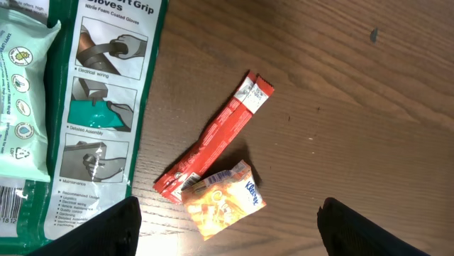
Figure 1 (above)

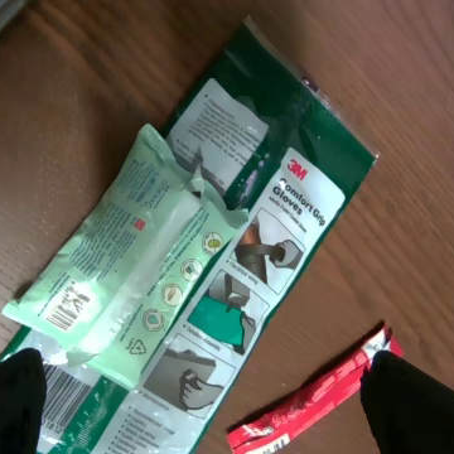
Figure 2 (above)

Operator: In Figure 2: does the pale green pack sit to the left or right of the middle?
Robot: left
